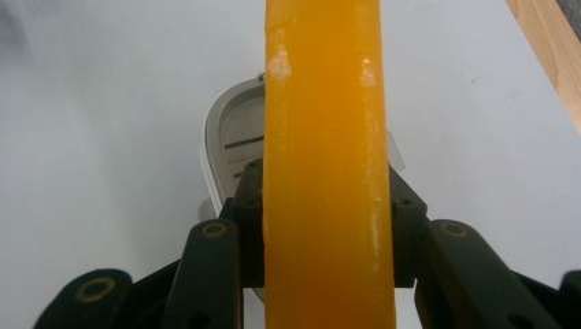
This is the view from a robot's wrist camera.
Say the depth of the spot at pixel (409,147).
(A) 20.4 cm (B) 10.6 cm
A
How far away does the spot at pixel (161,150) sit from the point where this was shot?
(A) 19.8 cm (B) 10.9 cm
A
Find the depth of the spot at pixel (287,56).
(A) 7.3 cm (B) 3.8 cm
A
